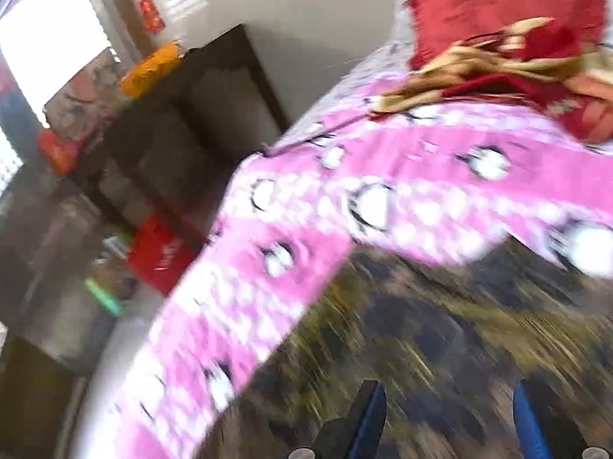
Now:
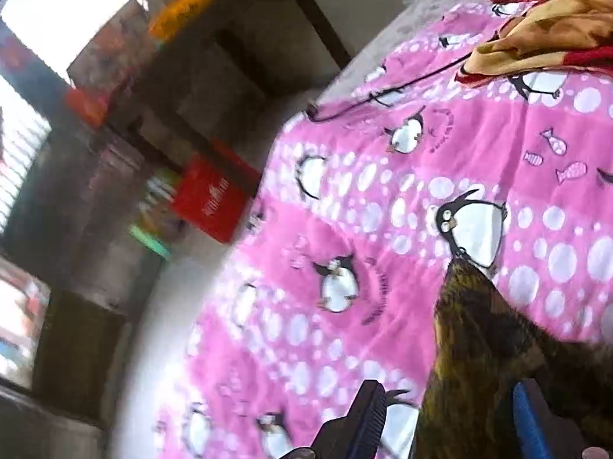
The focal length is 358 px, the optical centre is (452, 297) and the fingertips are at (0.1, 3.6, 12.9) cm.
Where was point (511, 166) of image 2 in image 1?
[399, 163]
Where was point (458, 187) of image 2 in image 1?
[364, 182]
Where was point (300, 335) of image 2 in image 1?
[247, 297]
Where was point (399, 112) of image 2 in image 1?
[328, 145]
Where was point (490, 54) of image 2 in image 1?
[389, 97]
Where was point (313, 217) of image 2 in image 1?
[261, 222]
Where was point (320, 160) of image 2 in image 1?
[269, 182]
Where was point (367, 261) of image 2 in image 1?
[300, 242]
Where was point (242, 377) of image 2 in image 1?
[196, 339]
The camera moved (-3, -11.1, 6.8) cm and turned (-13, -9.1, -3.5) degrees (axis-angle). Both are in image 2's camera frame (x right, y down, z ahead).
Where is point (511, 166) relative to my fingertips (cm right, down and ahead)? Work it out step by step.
Same point in image 1: (399, 163)
Lens distortion: small
Without the rotation = (399, 163) rotated by (13, 9.1, 3.5) degrees = (465, 60)
Parallax in y = 60 - 166 = -106 px
Pixels from centre = 60 - 297 = -237 px
Depth = (focal length · move down - pixels from centre · move ahead) / parallax = (358 · (-11.1) - (-237) · 6.8) / (-106) = (-3973.8 - (-1611.6)) / (-106) = -2362.2 / (-106) = 22.3 cm
Right of the camera ≈ 3.9 cm
Down from the camera ≈ -8.7 cm
From the fingertips = (right, down, depth) - fingertips = (3.9, -8.7, 22.3) - (0.1, 3.6, 12.9) = (3.8, -12.3, 9.4) cm
Is that point where the fingertips would close? no
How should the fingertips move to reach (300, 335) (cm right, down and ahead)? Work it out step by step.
Same point in image 1: (247, 297)
Lens distortion: large, but it has little effect on this depth
Without the rotation = (247, 297) rotated by (13, 9.1, 3.5) degrees = (315, 207)
Parallax in y = 207 - 335 = -128 px
Pixels from centre = 207 - 297 = -90 px
Depth = (focal length · move down - pixels from centre · move ahead) / parallax = (358 · (-11.1) - (-90) · 6.8) / (-128) = (-3973.8 - (-612)) / (-128) = -3361.8 / (-128) = 26.3 cm
Right of the camera ≈ -11.9 cm
Down from the camera ≈ 3.0 cm
From the fingertips = (right, down, depth) - fingertips = (-11.9, 3.0, 26.3) - (0.1, 3.6, 12.9) = (-12.0, -0.6, 13.4) cm
Is that point where the fingertips would close? no
